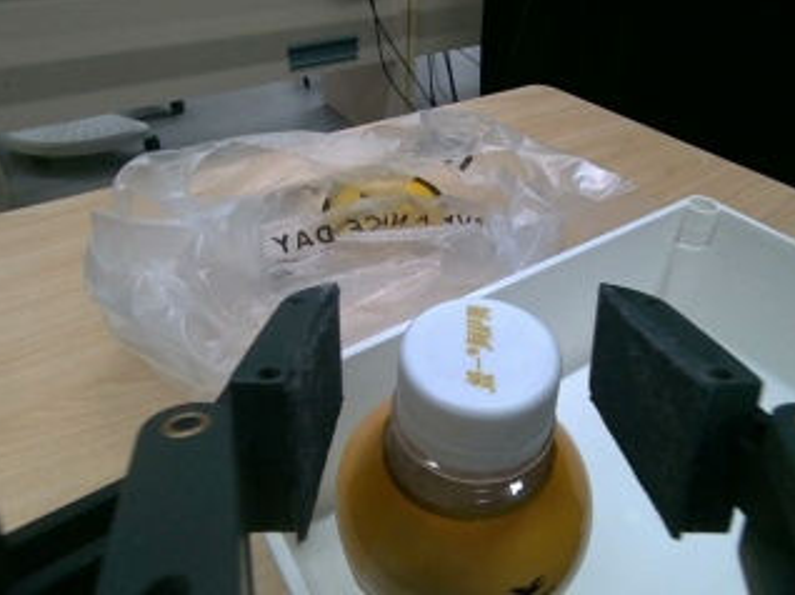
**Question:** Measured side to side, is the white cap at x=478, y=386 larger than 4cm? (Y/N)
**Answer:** N.

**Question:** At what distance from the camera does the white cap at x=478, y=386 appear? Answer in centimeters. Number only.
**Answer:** 8.0

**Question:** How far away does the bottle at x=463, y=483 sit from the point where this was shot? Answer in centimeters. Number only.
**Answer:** 8.3

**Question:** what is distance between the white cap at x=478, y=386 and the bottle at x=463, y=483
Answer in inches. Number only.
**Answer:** 0.6

